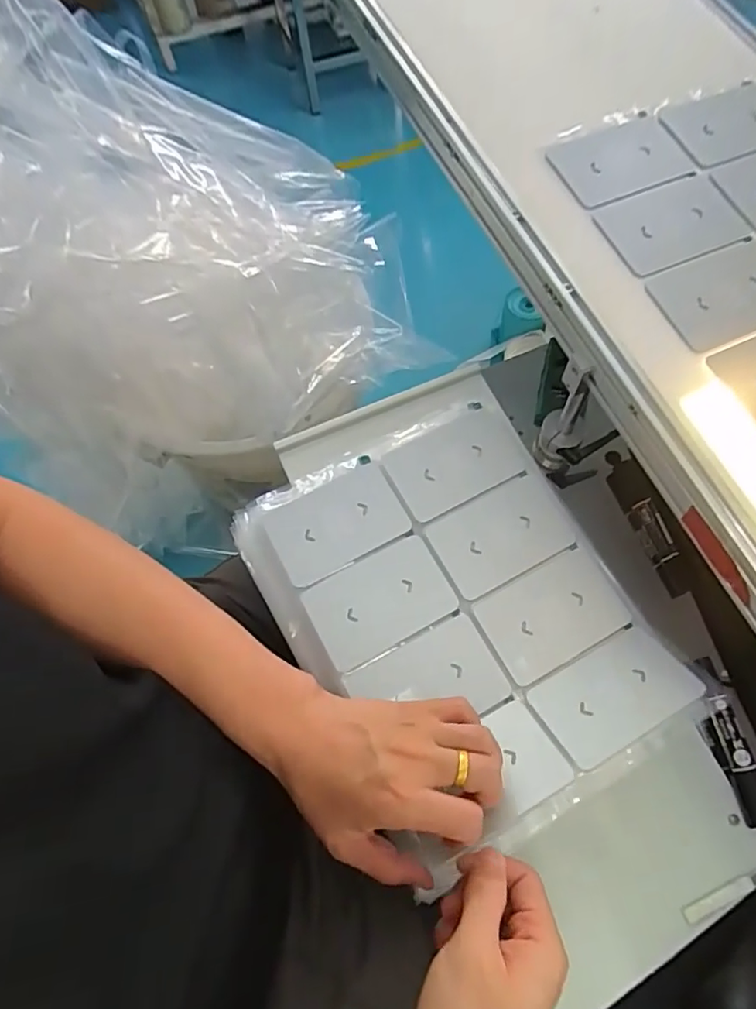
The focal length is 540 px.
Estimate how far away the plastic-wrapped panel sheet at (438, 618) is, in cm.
45.2
